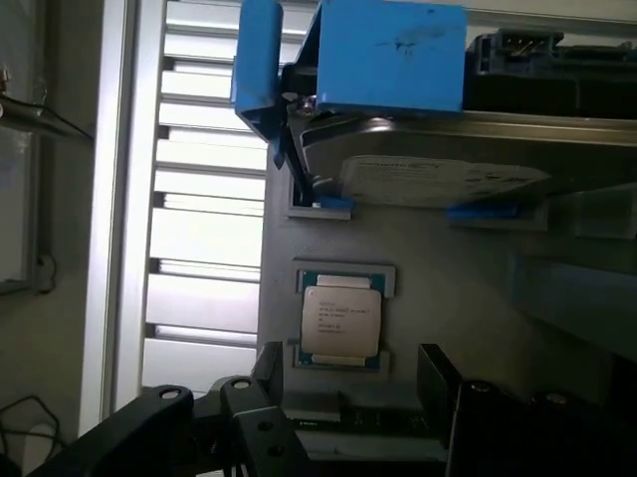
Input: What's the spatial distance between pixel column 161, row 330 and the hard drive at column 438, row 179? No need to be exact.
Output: 19 cm.
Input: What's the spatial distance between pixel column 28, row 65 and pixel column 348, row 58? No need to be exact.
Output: 118 cm.
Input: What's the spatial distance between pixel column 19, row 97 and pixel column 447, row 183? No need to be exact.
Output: 112 cm.
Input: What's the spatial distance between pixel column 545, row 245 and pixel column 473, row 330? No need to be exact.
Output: 6 cm.
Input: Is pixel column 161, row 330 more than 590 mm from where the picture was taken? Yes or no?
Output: No.
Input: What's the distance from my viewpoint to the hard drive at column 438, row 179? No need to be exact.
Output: 13 cm.
